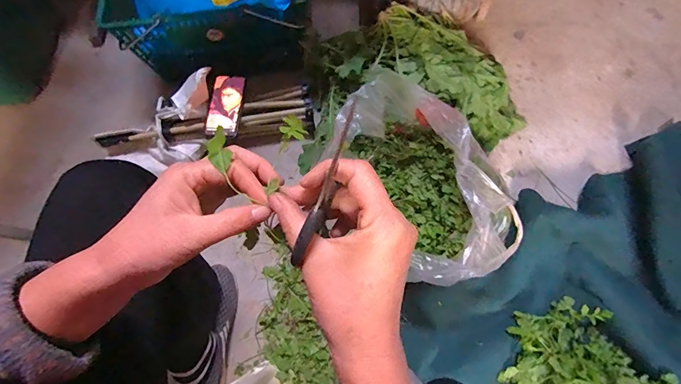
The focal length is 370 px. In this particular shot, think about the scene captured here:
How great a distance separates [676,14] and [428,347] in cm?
111.7

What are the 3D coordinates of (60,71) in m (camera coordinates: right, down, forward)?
(-0.800, -0.344, 1.054)

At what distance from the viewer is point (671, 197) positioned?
0.765 meters

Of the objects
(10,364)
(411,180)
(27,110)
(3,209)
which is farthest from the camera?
(27,110)

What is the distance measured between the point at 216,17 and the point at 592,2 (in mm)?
1012

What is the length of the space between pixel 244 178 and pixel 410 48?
656mm

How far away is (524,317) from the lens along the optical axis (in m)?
0.709

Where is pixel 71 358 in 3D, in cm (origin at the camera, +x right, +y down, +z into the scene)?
(-19.5, 12.0, 26.7)

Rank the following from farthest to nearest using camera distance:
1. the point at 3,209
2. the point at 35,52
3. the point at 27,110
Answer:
1. the point at 35,52
2. the point at 27,110
3. the point at 3,209

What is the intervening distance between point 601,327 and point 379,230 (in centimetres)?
73.4

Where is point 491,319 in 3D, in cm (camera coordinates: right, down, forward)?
(29.8, 25.0, 72.6)

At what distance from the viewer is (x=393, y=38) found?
2.700ft

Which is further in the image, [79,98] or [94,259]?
[79,98]

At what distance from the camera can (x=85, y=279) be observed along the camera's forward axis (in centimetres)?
24.6

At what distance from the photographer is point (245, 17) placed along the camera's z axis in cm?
81.7

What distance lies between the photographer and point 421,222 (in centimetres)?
72.0

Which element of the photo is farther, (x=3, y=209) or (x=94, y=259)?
(x=3, y=209)

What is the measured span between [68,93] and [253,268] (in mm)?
744

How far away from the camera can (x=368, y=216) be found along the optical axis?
223mm

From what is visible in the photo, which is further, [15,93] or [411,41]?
[15,93]

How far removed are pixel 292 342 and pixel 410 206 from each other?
362 millimetres

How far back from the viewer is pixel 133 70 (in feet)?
3.330

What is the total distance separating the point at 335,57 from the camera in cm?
89.2
